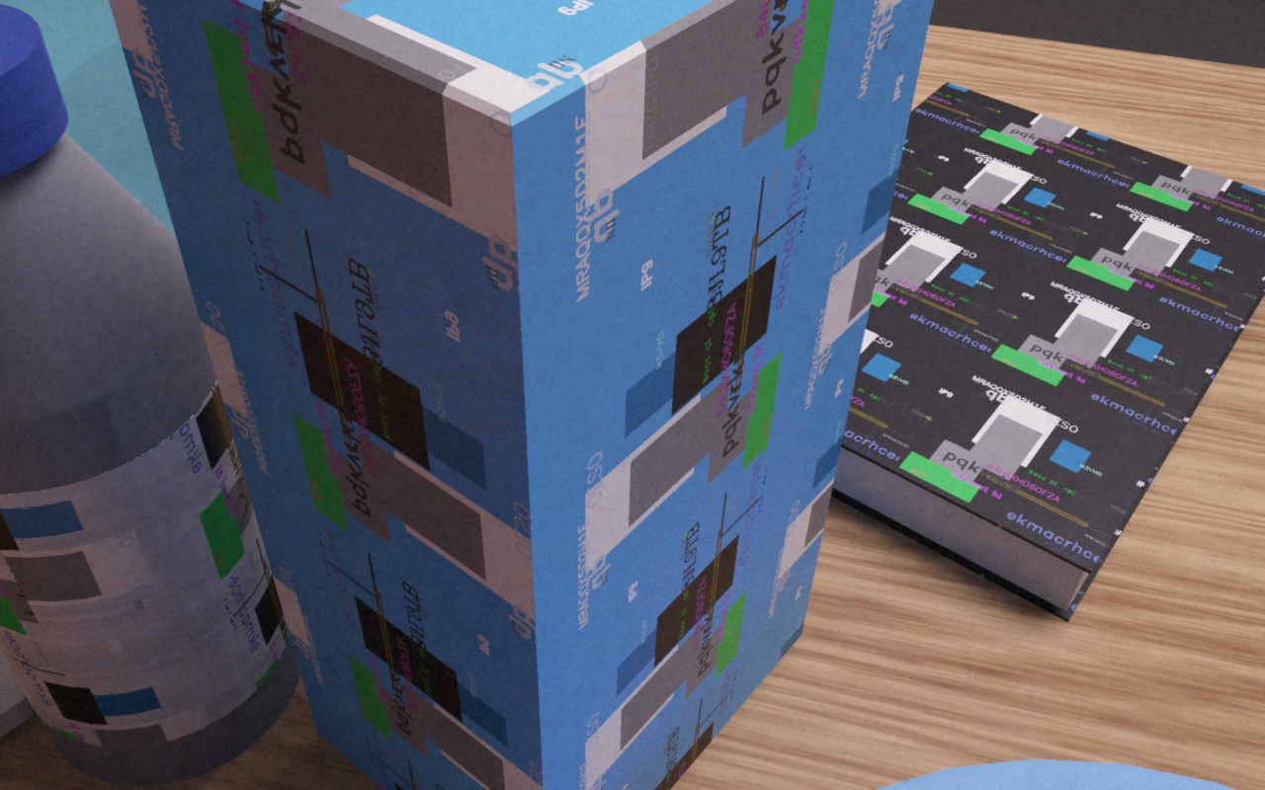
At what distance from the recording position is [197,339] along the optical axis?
7.54 inches

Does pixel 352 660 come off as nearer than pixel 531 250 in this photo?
No

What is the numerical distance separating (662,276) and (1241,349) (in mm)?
276

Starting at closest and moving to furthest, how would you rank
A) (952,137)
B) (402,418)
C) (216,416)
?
(402,418), (216,416), (952,137)

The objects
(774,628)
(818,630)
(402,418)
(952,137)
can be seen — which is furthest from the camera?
(952,137)

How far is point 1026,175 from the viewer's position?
384 millimetres

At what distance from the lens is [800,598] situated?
256mm

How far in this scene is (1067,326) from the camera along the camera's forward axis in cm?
32.7

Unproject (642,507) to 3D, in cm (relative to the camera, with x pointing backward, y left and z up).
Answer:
(-16.6, -0.1, -1.6)

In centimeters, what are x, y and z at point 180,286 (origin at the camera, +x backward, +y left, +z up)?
(-18.9, 7.2, 1.7)

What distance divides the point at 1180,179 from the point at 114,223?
33.2 cm

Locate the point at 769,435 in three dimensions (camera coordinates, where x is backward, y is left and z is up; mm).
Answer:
(-195, -22, -7)

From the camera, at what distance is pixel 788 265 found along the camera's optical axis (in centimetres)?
16.9

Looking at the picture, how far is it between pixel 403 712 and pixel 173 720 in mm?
53

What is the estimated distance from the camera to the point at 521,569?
150mm

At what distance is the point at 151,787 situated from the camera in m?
0.240

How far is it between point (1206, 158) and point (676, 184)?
0.366m

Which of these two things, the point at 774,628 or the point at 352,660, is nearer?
the point at 352,660

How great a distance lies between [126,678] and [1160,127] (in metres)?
0.402

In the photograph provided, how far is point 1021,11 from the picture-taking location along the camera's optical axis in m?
2.432

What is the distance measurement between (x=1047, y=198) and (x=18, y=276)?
0.304m

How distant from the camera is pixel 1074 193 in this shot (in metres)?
0.377
